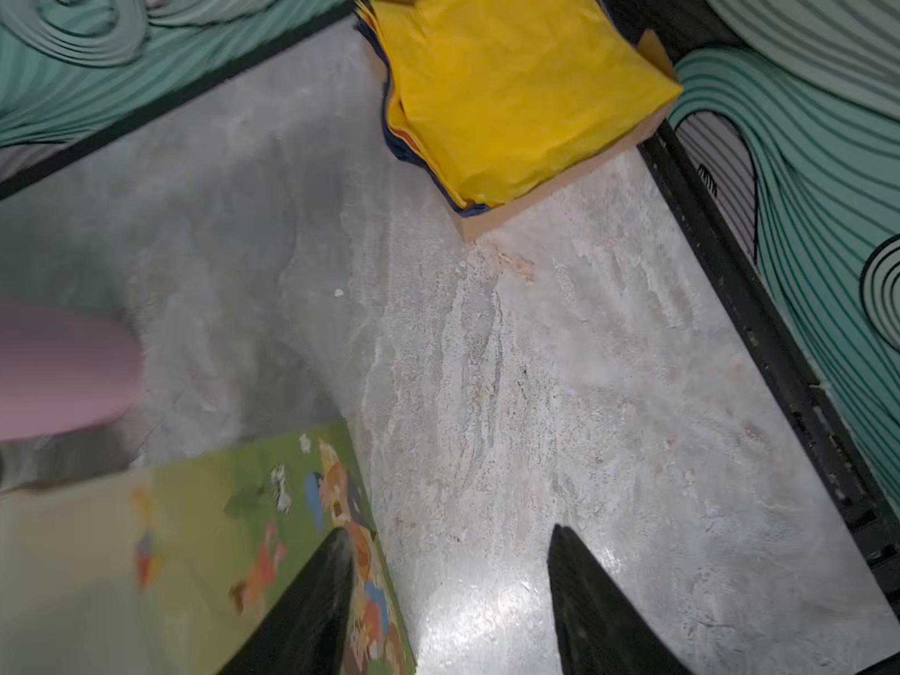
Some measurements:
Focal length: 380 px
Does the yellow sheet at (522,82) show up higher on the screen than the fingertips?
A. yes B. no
A
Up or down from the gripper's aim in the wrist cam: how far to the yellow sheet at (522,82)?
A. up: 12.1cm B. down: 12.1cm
A
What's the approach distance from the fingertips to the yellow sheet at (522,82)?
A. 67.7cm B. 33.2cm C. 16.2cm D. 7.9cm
B
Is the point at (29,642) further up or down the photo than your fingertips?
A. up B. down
B
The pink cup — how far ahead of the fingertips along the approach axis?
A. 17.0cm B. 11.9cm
A
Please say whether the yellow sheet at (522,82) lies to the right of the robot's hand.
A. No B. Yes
B
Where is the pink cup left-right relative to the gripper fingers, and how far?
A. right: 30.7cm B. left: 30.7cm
B
